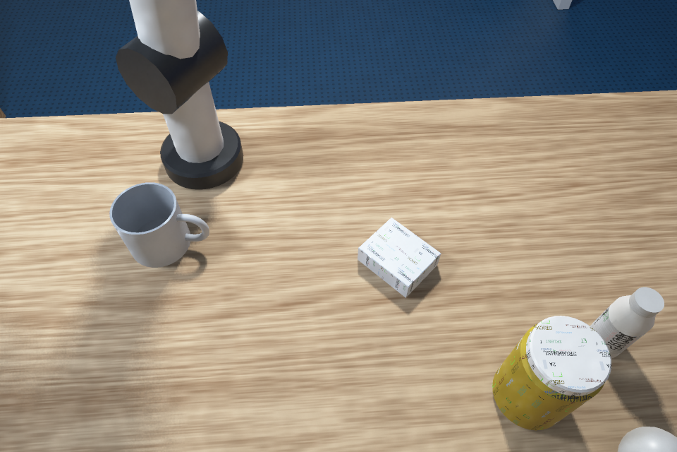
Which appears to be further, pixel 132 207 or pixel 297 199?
pixel 297 199

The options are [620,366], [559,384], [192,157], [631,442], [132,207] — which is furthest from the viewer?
[192,157]

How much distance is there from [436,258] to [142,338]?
1.268ft

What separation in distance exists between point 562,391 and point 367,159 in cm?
45.5

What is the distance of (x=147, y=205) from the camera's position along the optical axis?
0.70 meters

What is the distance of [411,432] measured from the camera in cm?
57.0

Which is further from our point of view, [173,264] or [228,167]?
[228,167]

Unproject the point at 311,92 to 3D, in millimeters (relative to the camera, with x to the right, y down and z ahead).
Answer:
(-99, -484, 1845)

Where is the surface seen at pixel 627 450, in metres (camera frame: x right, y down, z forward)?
(0.296, 0.229, 0.518)

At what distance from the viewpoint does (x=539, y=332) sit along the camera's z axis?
49.5 centimetres

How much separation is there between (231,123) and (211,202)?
0.17m

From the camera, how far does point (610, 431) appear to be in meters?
0.57

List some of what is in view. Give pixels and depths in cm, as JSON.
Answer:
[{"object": "jar", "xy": [551, 372], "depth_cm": 47.2}, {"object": "bottle", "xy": [628, 319], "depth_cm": 55.4}]

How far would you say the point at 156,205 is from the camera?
707 millimetres

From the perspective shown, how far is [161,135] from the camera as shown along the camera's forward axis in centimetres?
83.3

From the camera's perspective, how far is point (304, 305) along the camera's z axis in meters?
0.66

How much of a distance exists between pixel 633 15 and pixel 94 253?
91.60 inches

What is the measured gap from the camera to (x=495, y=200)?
0.76 metres
